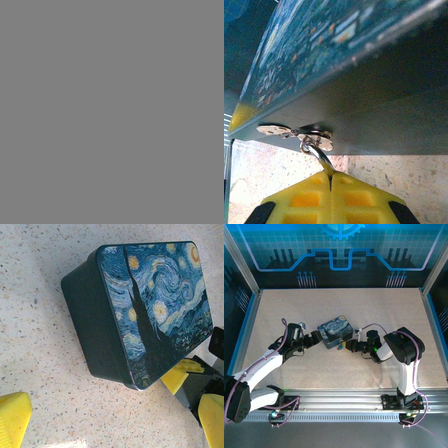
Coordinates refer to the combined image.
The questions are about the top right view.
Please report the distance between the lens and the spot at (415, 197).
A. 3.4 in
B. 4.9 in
A
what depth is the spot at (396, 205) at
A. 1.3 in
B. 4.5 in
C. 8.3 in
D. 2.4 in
D
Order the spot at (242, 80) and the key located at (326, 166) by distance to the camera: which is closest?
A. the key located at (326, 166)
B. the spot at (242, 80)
A
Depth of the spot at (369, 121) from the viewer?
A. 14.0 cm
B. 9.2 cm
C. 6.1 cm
C
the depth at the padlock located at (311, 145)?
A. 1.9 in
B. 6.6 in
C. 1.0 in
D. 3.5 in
D
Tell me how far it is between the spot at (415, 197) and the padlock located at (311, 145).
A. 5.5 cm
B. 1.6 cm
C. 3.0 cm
A
